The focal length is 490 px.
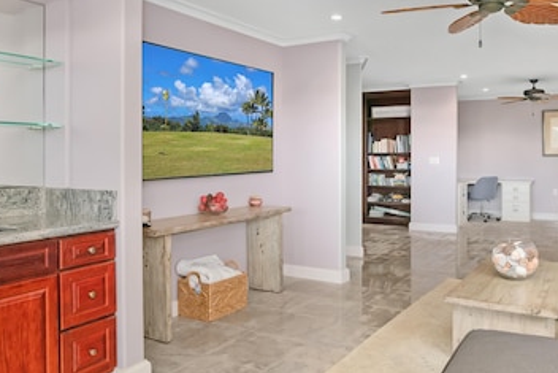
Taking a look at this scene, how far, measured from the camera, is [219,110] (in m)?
4.19

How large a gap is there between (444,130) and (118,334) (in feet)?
19.5

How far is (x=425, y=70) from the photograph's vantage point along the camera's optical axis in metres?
6.30

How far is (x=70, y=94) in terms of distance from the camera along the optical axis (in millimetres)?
2868

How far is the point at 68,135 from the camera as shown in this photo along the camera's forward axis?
288 centimetres

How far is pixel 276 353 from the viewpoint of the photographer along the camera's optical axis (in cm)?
303

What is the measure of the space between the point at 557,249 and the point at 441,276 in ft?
7.25

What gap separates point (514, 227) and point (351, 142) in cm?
377

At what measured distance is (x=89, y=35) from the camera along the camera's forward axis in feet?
9.09

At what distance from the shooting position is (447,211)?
737cm

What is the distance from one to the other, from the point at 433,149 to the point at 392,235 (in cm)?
155

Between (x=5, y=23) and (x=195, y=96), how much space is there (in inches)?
53.7

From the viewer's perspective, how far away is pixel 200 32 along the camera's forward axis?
4011 millimetres

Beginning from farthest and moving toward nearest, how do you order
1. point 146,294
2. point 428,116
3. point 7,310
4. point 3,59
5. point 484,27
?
point 428,116 → point 484,27 → point 146,294 → point 3,59 → point 7,310

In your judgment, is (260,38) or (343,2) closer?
(343,2)

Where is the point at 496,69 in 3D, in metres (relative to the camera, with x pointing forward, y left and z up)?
(6.00, -2.89, 1.55)

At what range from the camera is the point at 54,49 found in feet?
9.55

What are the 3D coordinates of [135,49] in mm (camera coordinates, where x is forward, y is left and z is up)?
(2689, 736, 725)

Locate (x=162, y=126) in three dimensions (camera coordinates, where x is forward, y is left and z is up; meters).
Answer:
(3.77, 0.83, 0.45)

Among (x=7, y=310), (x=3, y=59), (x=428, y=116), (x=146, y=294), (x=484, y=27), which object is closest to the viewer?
(x=7, y=310)

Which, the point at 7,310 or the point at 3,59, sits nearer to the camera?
the point at 7,310

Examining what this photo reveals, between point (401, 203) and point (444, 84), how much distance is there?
2132 mm

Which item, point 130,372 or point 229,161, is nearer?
point 130,372
